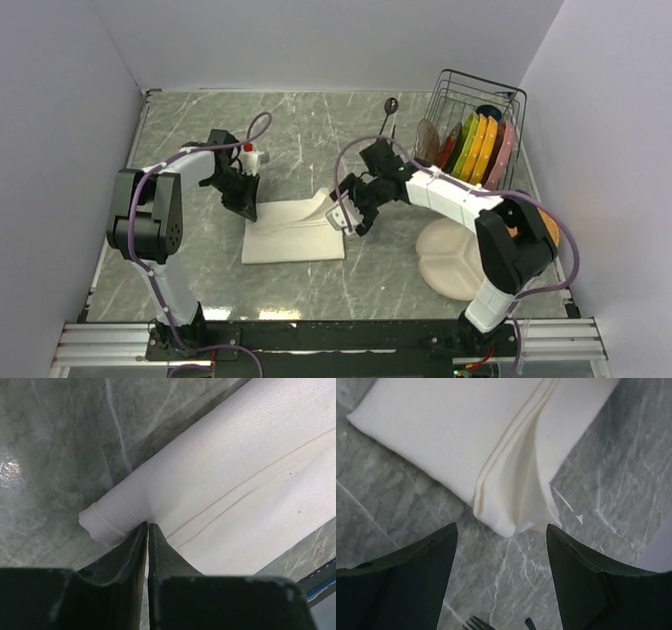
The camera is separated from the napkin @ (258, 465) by 15.5 centimeters.
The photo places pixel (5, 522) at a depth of 11.6 centimeters.
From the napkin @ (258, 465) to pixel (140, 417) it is 8.2 centimeters.
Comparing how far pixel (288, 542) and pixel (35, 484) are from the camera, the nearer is pixel (35, 484).
